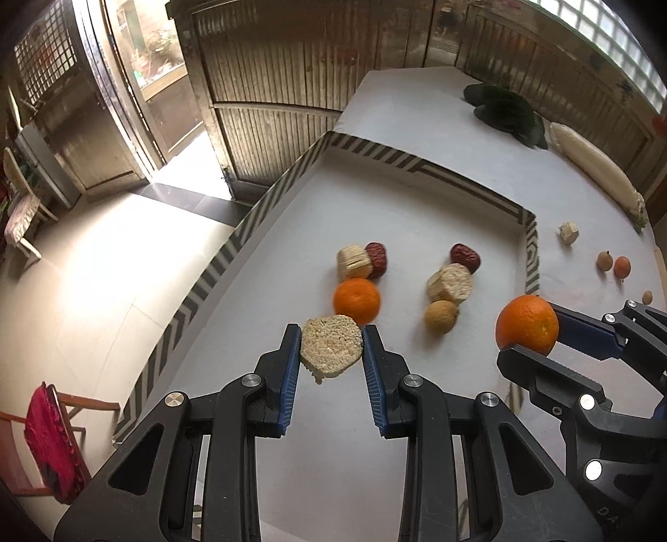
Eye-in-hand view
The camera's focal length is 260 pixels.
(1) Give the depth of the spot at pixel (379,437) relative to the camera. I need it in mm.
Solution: 138mm.
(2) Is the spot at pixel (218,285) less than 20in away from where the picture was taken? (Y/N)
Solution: Y.
